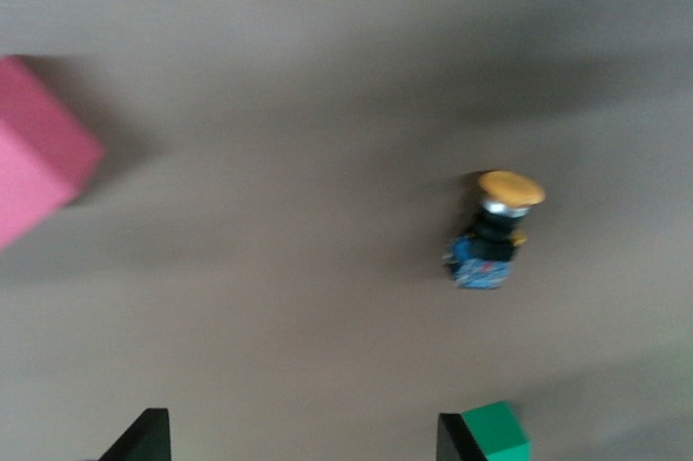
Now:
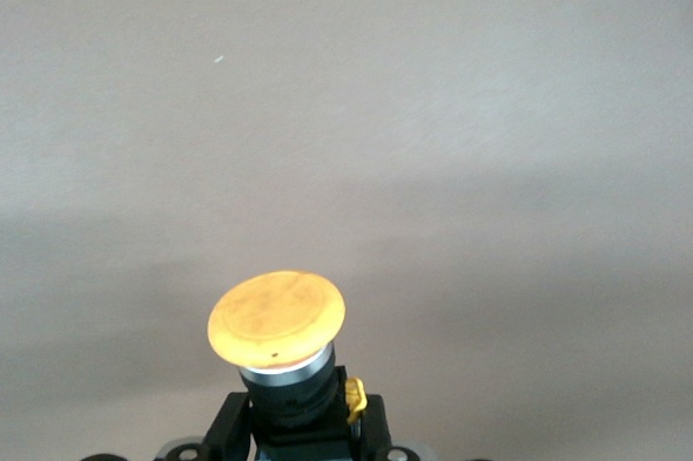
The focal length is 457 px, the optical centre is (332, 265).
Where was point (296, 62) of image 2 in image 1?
out of view
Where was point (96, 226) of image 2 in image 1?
[468, 28]
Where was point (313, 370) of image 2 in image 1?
moved
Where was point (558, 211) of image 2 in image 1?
out of view
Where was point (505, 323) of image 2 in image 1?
out of view
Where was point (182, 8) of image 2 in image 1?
out of view
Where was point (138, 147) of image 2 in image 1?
out of view
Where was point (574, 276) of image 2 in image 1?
out of view
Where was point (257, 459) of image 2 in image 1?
moved
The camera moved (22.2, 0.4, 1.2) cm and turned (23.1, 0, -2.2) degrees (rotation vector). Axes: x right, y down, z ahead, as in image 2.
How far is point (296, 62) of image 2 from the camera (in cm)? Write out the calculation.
In image 1: out of view, so can't triangulate
Depth: about 27.4 cm
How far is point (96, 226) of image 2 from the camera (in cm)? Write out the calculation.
In image 1: (468, 28)
Lens distortion: small
With the camera's turn undone = (468, 28) rotated by (-23.1, 0, 2.2) degrees = (458, 235)
Parallax in x = 458 - 96 = 362 px
Pixels from centre = 458 - 332 = 126 px
Depth = (focal length * move right - pixels from centre * move ahead) / parallax = (457 * 22.2 - 126 * 1.2) / 362 = (10145.4 - 151.2) / 362 = 9994.2 / 362 = 27.6 cm
